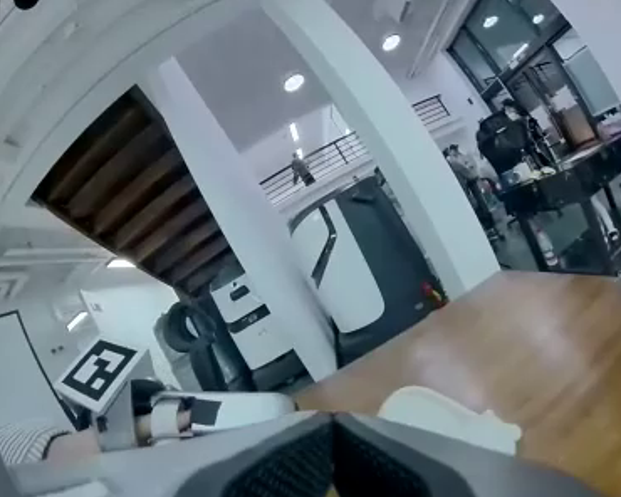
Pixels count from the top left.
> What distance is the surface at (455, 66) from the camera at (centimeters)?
The depth is 560.7 cm.
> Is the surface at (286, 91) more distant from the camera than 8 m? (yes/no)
no
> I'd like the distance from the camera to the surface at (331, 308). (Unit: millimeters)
It's 1567 mm away.
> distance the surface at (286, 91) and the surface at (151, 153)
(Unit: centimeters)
It's about 492.2 cm.
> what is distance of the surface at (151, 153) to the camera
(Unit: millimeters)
Its depth is about 1939 mm.
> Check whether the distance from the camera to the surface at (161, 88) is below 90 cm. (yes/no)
no
